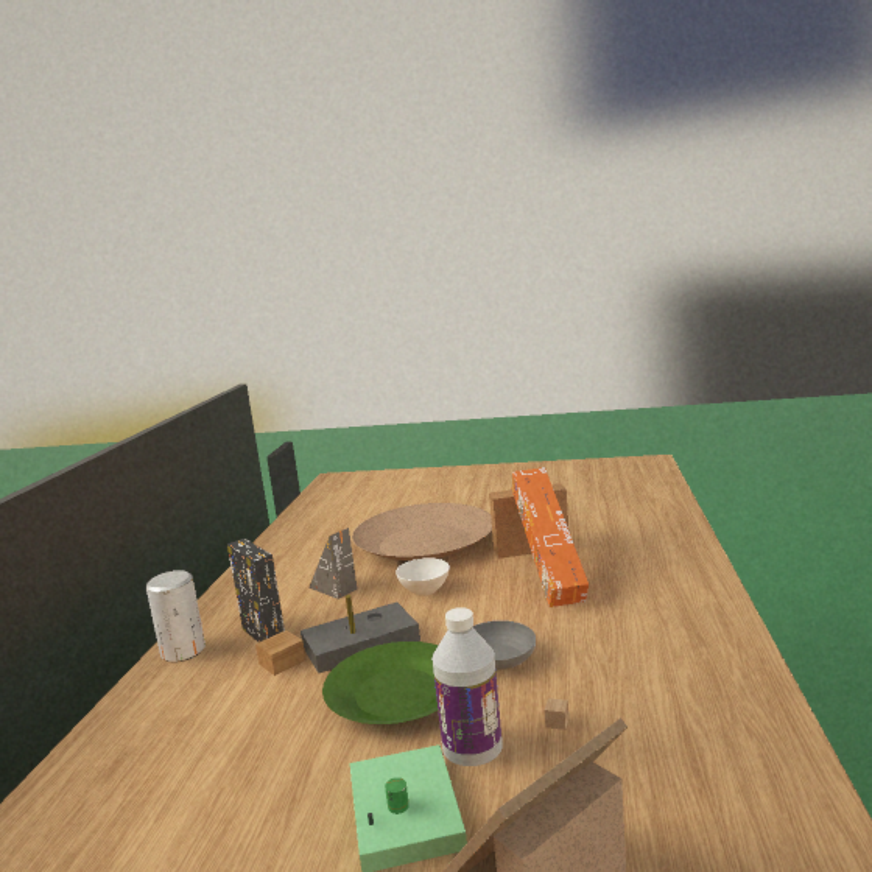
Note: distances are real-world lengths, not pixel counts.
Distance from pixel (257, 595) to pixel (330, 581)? approximately 187 millimetres
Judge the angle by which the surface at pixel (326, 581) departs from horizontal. approximately 90°
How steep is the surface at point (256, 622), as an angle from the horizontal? approximately 90°
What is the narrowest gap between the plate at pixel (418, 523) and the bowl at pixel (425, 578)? approximately 20 millimetres
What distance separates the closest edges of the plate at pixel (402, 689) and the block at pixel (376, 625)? approximately 14 millimetres
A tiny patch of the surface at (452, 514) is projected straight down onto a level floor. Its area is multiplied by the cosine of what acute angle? approximately 31°
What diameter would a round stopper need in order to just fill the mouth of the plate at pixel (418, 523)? approximately 275 millimetres
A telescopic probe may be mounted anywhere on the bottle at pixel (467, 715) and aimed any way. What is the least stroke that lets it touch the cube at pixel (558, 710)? approximately 56 millimetres
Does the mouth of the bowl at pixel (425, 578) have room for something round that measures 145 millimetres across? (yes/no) no
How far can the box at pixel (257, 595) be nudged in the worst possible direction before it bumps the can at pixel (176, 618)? approximately 62 millimetres
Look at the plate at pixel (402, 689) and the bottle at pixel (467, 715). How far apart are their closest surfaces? approximately 21 millimetres
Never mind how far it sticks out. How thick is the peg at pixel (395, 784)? approximately 22 millimetres
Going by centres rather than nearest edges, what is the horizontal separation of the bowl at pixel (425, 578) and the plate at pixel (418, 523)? approximately 203 millimetres
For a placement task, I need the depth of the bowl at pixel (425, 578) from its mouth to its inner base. approximately 33 millimetres
